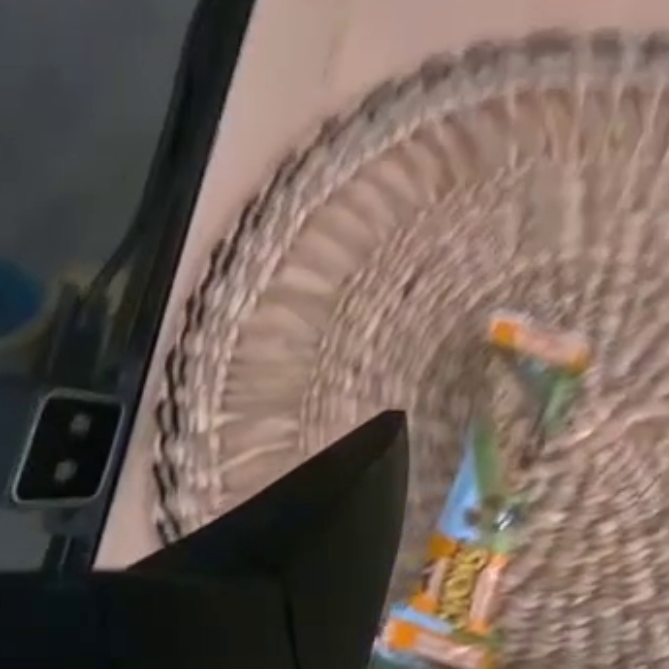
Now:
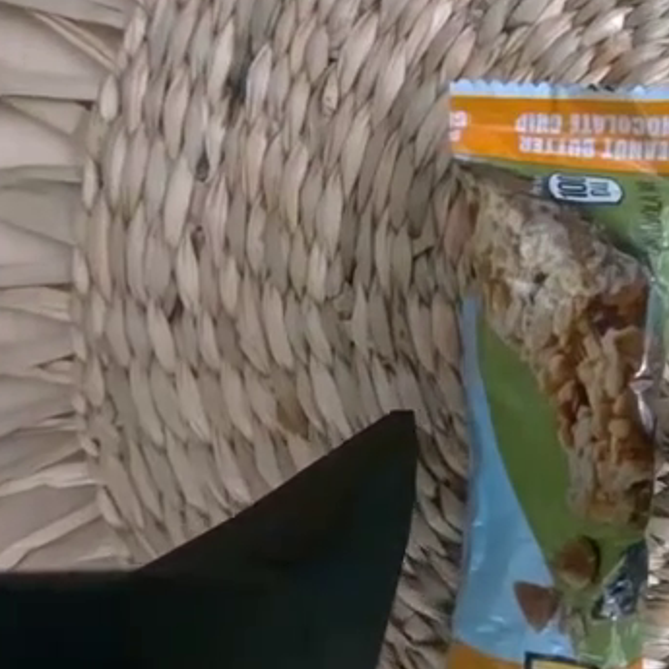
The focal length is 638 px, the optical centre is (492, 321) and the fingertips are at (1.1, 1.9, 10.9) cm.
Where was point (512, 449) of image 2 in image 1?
[481, 455]
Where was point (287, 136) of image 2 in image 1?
[424, 311]
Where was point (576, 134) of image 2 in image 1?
[538, 341]
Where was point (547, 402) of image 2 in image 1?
[495, 441]
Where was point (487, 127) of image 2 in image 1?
[503, 333]
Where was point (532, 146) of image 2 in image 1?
[518, 342]
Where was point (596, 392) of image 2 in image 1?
[518, 440]
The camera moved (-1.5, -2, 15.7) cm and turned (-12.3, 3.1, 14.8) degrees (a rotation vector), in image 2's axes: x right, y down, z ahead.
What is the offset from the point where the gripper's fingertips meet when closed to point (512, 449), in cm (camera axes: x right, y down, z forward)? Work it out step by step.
Match in image 1: (481, 455)
Lens distortion: small
Without the rotation = (481, 455) rotated by (12.3, -3.1, -14.8) degrees = (464, 320)
Disparity in y = 320 − 449 = -129 px
Pixels from centre = 320 − 321 = -1 px
Depth = (focal length × move down − pixels from centre × move ahead) / disparity = (638 × (-2) − (-1) × 15.7) / (-129) = (-1276 − (-15.7)) / (-129) = -1260.3 / (-129) = 9.8 cm
Right of the camera = (x − centre x) × depth / focal length = (512 − 492) × 9.8 / 638 = 0.3 cm
Down from the camera = (y − centre y) × depth / focal length = (449 − 321) × 9.8 / 638 = 2.0 cm
From the fingertips = (right, down, depth) − fingertips = (0.3, 2.0, 9.8) − (1.1, 1.9, 10.9) = (-0.8, 0.1, -1.1) cm
Between the fingers? yes
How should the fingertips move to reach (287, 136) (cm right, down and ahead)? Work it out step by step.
Match in image 1: (424, 311)
Lens distortion: small
Without the rotation = (424, 311) rotated by (12.3, -3.1, -14.8) degrees = (369, 195)
Disparity in x = 369 − 287 = 82 px
Pixels from centre = 369 − 492 = -123 px
Depth = (focal length × move right − pixels from centre × move ahead) / disparity = (638 × (-1.5) − (-123) × 15.7) / 82 = (-957 − (-1931.1)) / 82 = 974.1 / 82 = 11.9 cm
Right of the camera = (x − centre x) × depth / focal length = (287 − 492) × 11.9 / 638 = -3.8 cm
Down from the camera = (y − centre y) × depth / focal length = (136 − 321) × 11.9 / 638 = -3.5 cm
From the fingertips = (right, down, depth) − fingertips = (-3.8, -3.5, 11.9) − (1.1, 1.9, 10.9) = (-4.9, -5.4, 1.0) cm
Between the fingers? no
